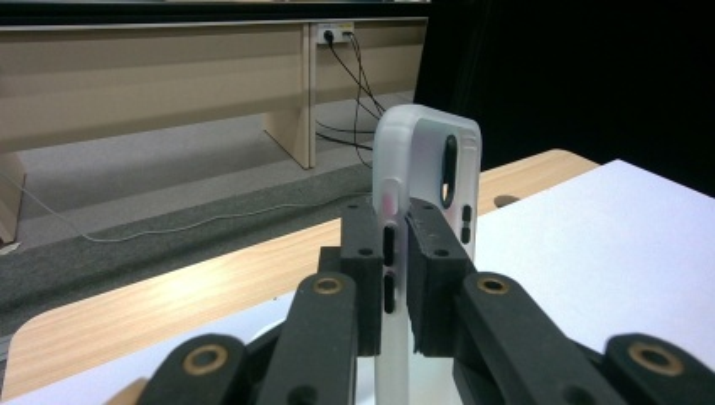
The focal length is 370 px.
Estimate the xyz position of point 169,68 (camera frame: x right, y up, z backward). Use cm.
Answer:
(-66.2, 47.5, -128.3)

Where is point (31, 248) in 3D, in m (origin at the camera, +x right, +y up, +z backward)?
(-1.141, -0.161, -1.271)

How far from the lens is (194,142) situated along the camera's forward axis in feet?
6.58

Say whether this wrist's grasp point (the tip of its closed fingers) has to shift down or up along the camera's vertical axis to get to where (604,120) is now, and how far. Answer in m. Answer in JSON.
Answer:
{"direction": "up", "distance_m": 0.246}

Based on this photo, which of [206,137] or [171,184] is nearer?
[171,184]

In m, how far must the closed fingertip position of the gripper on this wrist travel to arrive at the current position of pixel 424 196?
0.03

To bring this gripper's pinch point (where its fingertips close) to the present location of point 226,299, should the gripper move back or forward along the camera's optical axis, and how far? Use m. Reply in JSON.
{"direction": "forward", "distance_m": 0.231}

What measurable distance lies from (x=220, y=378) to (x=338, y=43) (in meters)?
1.63

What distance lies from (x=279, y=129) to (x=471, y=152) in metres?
1.91

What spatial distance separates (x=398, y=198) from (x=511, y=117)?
1.36 metres

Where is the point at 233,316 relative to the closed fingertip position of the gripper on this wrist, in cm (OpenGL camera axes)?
(-11.4, -8.8, -19.4)

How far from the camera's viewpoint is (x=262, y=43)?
4.572 feet

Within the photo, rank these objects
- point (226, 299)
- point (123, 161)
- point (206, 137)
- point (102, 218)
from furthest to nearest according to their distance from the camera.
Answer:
point (206, 137), point (123, 161), point (102, 218), point (226, 299)

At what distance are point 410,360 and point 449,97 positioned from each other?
1.47 m

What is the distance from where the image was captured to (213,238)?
1.38 metres

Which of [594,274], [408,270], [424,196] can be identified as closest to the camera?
[408,270]

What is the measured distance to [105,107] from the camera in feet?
4.08

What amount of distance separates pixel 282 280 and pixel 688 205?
0.54m

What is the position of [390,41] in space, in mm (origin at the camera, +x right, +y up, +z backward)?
(151, 734, -1658)

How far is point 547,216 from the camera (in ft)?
1.49

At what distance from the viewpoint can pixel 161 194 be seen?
1.59 m

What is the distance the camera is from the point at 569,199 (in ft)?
1.60

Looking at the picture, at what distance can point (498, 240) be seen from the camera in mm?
407

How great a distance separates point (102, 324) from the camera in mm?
314

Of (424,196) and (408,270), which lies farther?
(424,196)

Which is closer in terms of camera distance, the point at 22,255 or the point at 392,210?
the point at 392,210

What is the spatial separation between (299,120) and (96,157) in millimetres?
1037
